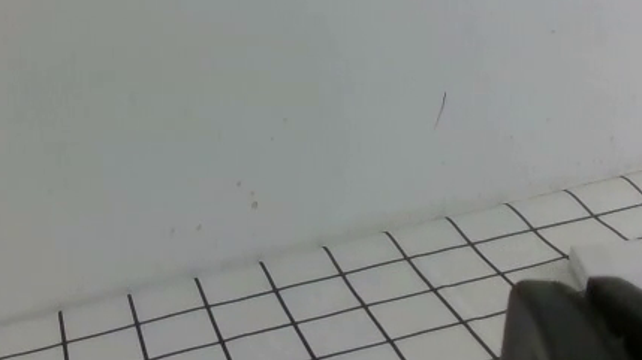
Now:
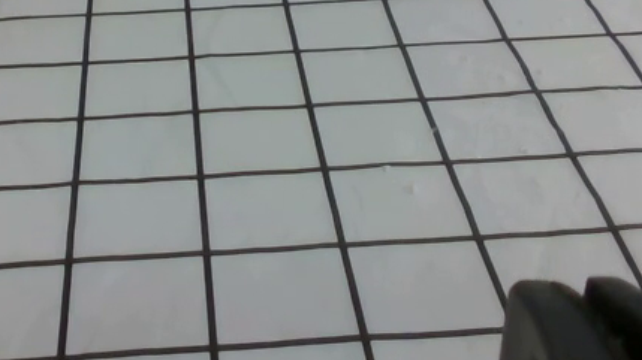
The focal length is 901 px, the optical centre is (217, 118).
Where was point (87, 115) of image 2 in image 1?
out of view
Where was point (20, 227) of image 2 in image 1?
out of view
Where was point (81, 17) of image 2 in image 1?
out of view
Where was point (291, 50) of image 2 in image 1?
out of view
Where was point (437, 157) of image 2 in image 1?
out of view
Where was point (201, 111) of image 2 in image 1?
out of view
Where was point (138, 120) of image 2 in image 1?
out of view
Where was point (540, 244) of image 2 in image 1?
out of view
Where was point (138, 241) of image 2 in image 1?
out of view
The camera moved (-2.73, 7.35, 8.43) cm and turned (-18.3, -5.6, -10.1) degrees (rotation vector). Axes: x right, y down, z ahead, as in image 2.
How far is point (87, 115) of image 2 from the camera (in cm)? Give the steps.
In image 1: out of view, so can't triangulate
Depth ≈ 40.6 cm
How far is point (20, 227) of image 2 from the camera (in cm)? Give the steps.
In image 1: out of view, so can't triangulate
Depth ≈ 35.3 cm
